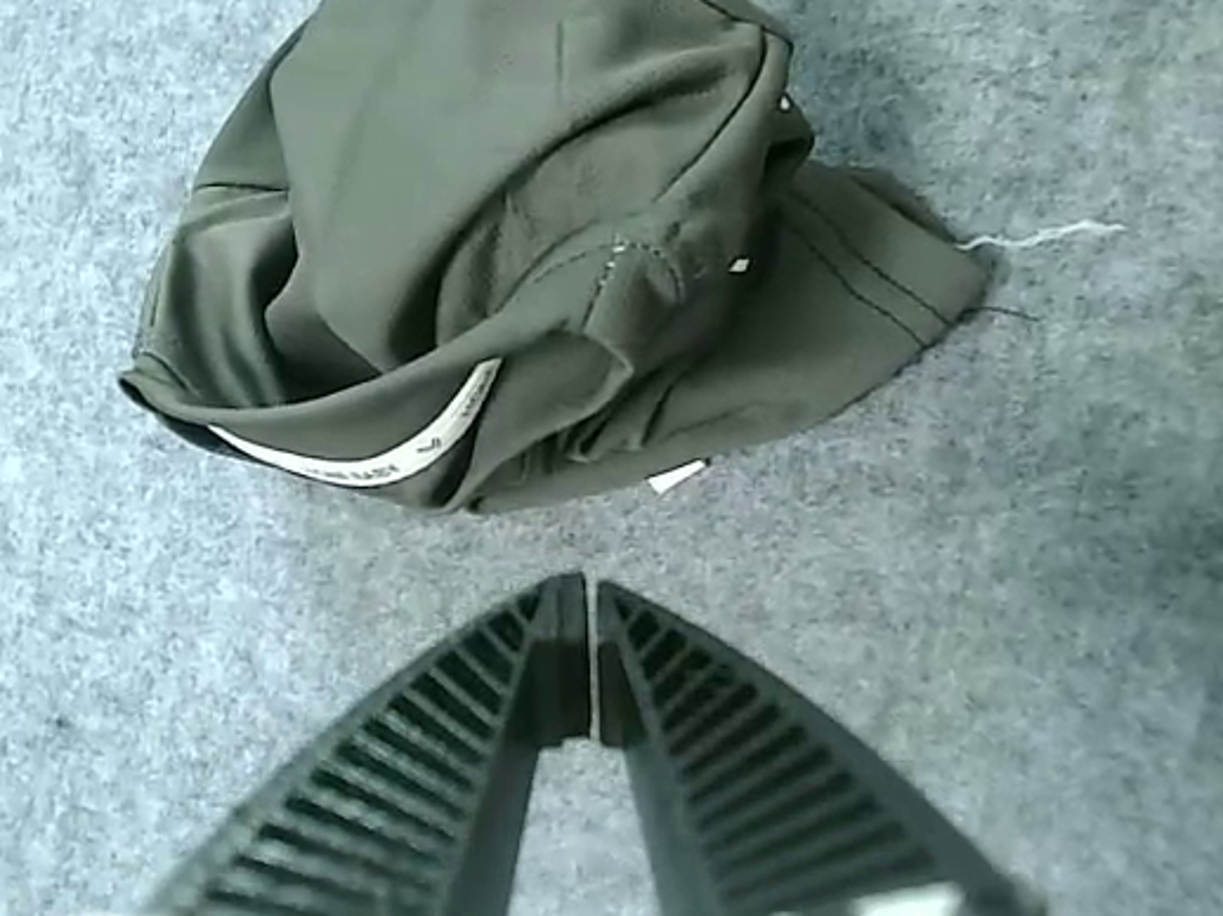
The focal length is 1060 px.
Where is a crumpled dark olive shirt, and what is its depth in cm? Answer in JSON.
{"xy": [511, 211], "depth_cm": 18.5}
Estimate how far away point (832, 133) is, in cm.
24.2
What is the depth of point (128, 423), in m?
0.308
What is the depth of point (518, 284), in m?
0.187
